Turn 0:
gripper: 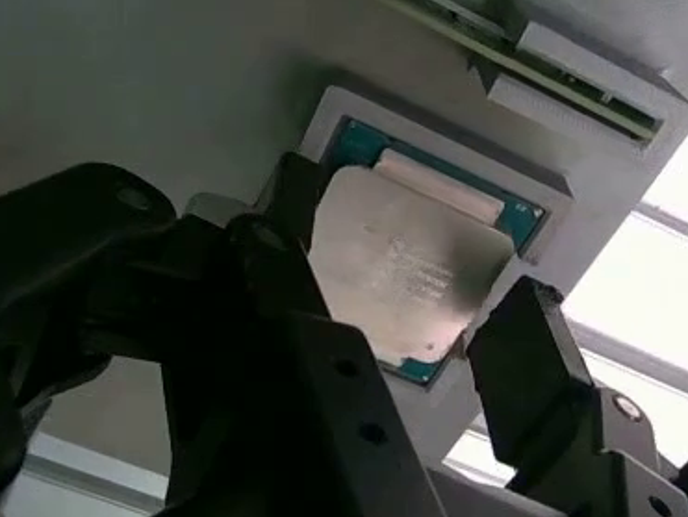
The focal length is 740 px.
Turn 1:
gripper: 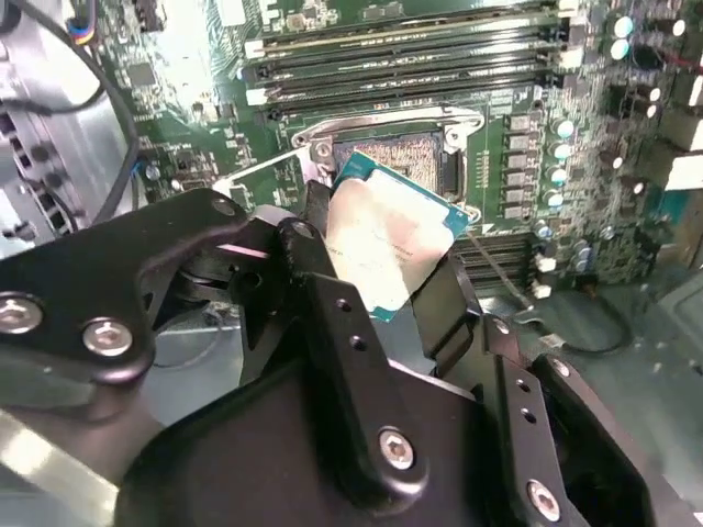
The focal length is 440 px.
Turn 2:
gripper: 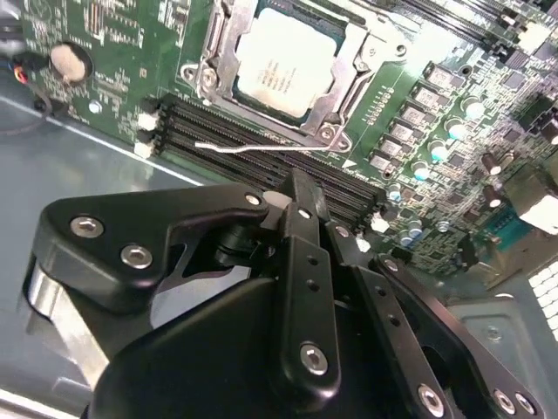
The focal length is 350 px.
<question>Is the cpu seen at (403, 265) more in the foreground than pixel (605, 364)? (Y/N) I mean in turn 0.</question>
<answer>Y</answer>
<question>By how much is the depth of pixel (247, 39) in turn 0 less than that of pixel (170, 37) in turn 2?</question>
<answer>27 millimeters</answer>
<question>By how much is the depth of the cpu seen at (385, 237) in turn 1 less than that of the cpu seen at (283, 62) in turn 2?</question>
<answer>27 millimeters</answer>
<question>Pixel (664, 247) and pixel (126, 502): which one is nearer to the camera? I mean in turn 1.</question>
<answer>Pixel (126, 502)</answer>
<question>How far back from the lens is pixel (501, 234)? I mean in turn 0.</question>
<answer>156 millimeters</answer>
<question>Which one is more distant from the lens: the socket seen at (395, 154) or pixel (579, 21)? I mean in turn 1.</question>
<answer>The socket seen at (395, 154)</answer>
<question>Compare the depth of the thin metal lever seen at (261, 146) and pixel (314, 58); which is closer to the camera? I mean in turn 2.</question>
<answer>Pixel (314, 58)</answer>
